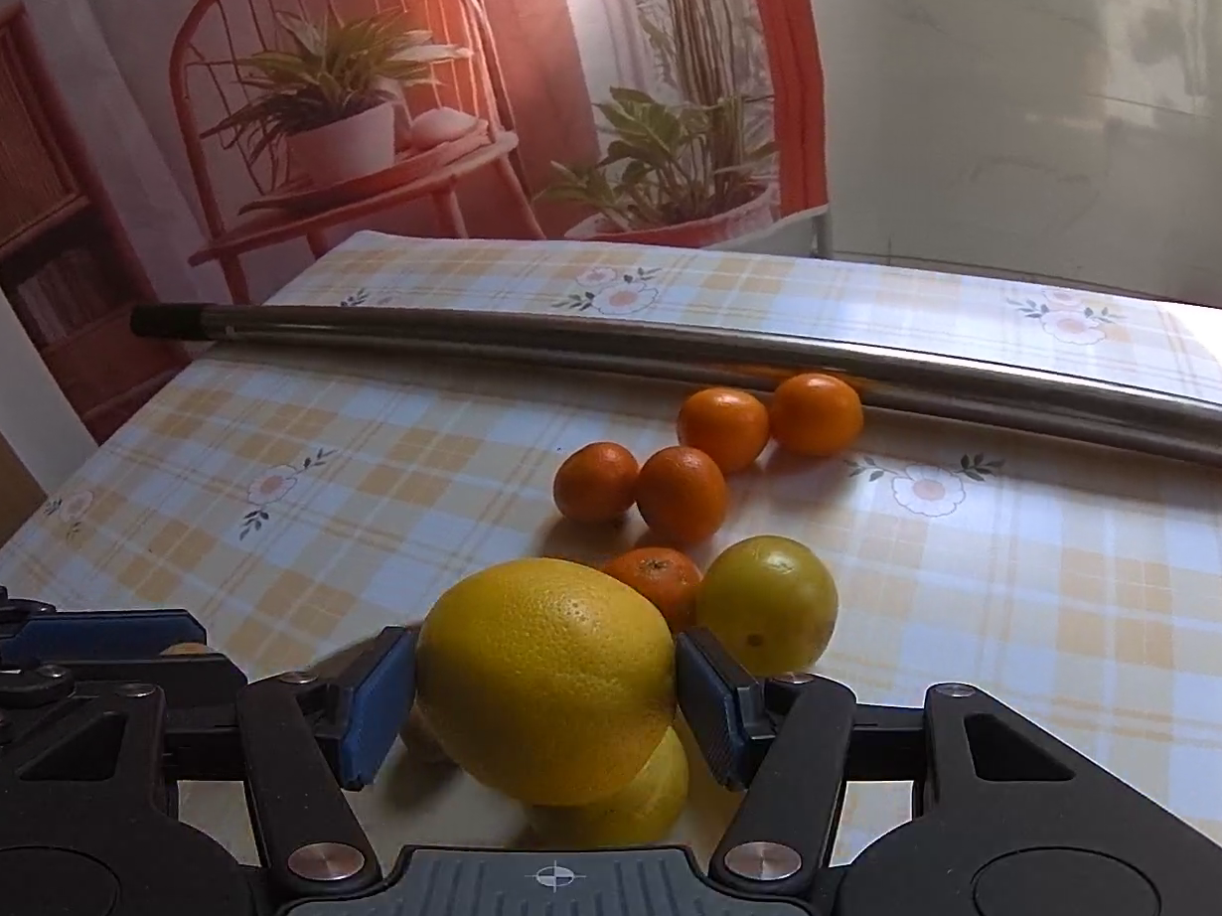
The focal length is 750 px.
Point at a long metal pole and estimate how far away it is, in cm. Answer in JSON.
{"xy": [1057, 405], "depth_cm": 25.9}
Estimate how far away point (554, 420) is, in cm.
36.4
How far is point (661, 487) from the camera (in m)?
0.27
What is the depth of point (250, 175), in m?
0.85
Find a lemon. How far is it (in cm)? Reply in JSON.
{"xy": [770, 602], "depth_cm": 21.1}
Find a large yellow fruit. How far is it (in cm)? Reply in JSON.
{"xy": [543, 670], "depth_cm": 12.8}
